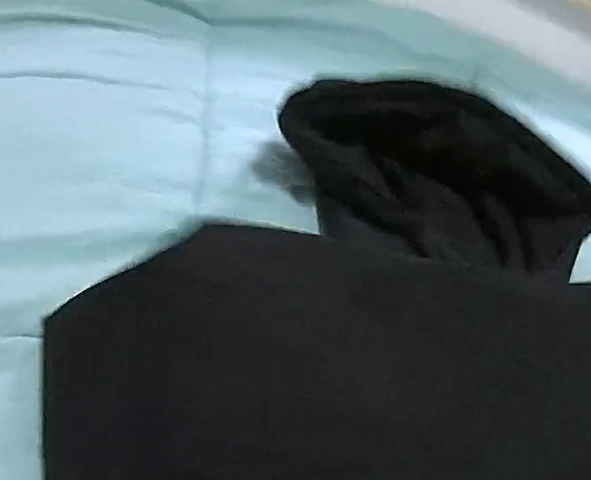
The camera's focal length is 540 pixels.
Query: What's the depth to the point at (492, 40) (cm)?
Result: 80.4 centimetres
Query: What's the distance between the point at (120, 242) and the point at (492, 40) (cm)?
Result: 71.7 centimetres
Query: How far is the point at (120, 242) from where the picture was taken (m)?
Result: 0.318 metres
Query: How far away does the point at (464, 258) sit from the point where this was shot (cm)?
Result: 35.4 centimetres
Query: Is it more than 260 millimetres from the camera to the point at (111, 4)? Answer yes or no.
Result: Yes
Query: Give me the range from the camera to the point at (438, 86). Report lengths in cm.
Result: 41.3 centimetres
